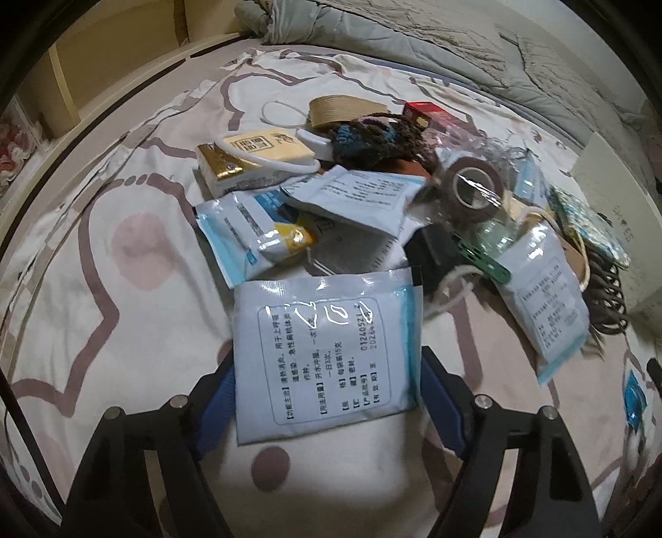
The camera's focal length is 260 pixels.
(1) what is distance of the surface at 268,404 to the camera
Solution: Roughly 3.6 inches.
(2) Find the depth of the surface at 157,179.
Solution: Roughly 5.9 inches.
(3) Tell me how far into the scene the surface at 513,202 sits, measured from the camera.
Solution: Roughly 6.6 inches.
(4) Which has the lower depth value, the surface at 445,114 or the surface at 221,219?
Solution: The surface at 221,219.
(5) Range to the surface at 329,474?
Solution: Roughly 3.5 inches.
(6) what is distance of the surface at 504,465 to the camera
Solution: Roughly 3.5 inches.
